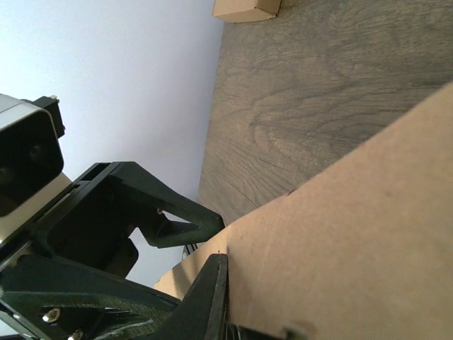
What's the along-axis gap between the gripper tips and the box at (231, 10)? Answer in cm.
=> 39.1 cm
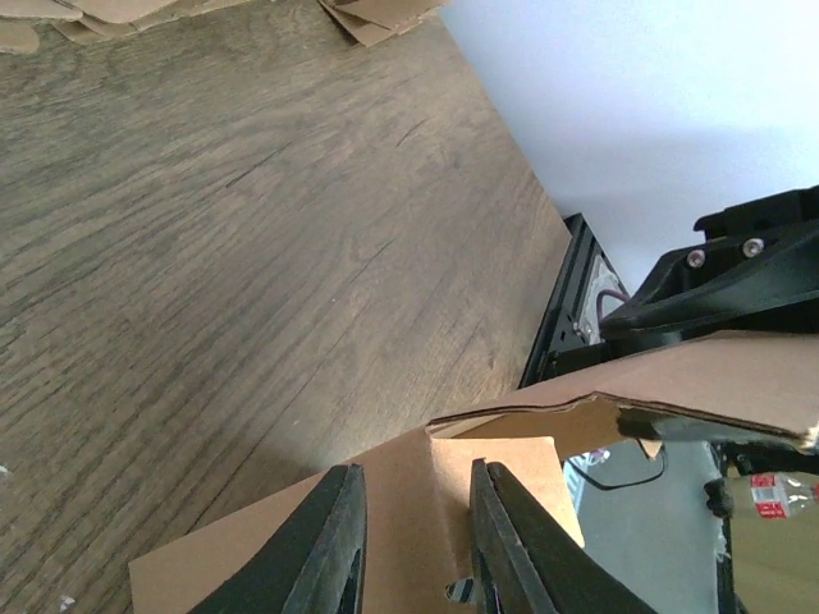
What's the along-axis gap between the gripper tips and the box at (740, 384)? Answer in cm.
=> 3.2 cm
